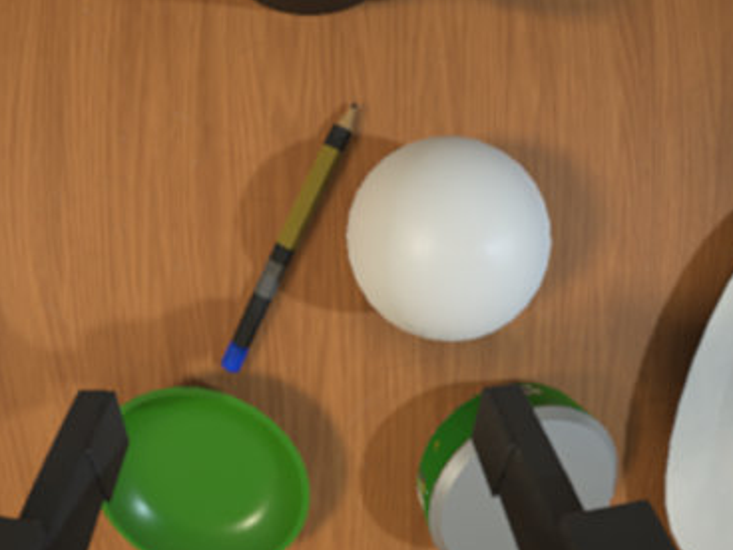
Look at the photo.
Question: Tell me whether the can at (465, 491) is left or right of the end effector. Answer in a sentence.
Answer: The lateral correction needed for the can at (465, 491) is to the right.

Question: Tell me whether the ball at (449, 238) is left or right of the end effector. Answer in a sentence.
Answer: The lateral correction needed for the ball at (449, 238) is to the right.

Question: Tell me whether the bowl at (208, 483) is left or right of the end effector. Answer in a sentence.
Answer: The lateral correction needed for the bowl at (208, 483) is to the left.

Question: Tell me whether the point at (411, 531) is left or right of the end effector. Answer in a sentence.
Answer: The lateral correction needed for the point at (411, 531) is to the right.

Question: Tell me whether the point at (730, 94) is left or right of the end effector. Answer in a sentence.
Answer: The lateral correction needed for the point at (730, 94) is to the right.

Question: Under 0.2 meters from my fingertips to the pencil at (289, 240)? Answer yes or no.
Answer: yes

